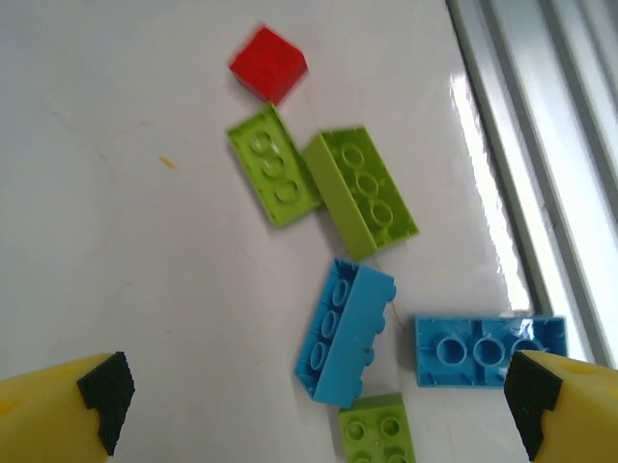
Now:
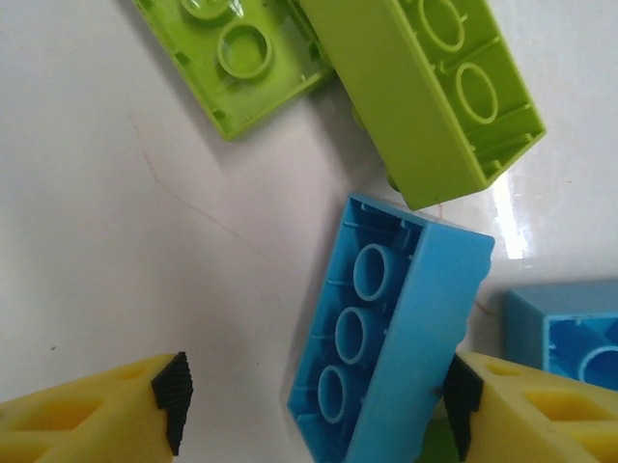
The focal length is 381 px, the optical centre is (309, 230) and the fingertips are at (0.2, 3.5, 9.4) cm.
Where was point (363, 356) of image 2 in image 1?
[331, 330]
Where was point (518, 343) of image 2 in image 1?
[414, 342]
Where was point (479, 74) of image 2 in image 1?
[383, 206]
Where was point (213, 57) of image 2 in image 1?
[273, 191]
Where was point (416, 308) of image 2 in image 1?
[355, 305]
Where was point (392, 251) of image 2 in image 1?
[348, 281]
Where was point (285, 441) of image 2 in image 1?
[291, 401]
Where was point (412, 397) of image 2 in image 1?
[353, 351]
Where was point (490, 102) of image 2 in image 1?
[388, 217]
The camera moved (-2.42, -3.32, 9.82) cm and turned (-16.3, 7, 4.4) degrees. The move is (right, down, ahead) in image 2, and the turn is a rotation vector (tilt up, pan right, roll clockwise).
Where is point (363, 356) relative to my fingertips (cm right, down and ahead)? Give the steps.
In image 1: (331, 330)
Lens distortion: small
With the camera's turn undone = (331, 330) rotated by (16.3, -7, -4.4) degrees = (287, 219)
Parallax in y = 219 - 356 = -137 px
Pixels from centre = 219 - 230 = -11 px
Depth = (focal length · move down - pixels from centre · move ahead) / parallax = (381 · (-3.32) - (-11) · 9.82) / (-137) = (-1264.92 - (-108.02)) / (-137) = -1156.9 / (-137) = 8.4 cm
Right of the camera = (x - centre x) · depth / focal length = (363 - 309) · 8.4 / 381 = 1.2 cm
Down from the camera = (y - centre y) · depth / focal length = (356 - 230) · 8.4 / 381 = 2.8 cm
Offset = (right, down, depth) - fingertips = (1.2, 2.8, 8.4) - (0.2, 3.5, 9.4) = (1.0, -0.7, -1.0) cm
If I closed now, would that point be between the fingertips? maybe
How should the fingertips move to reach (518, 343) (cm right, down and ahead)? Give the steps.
In image 1: (414, 342)
Lens distortion: small
With the camera's turn undone = (414, 342) rotated by (16.3, -7, -4.4) degrees = (366, 223)
Parallax in x = 366 - 518 = -152 px
Pixels from centre = 366 - 309 = 57 px
Depth = (focal length · move right - pixels from centre · move ahead) / parallax = (381 · (-2.42) - 57 · 9.82) / (-152) = (-922.02 - 559.74) / (-152) = -1481.76 / (-152) = 9.7 cm
Right of the camera = (x - centre x) · depth / focal length = (518 - 309) · 9.7 / 381 = 5.3 cm
Down from the camera = (y - centre y) · depth / focal length = (343 - 230) · 9.7 / 381 = 2.9 cm
Offset = (right, down, depth) - fingertips = (5.3, 2.9, 9.7) - (0.2, 3.5, 9.4) = (5.1, -0.6, 0.3) cm
If I closed now, would that point be between the fingertips? no
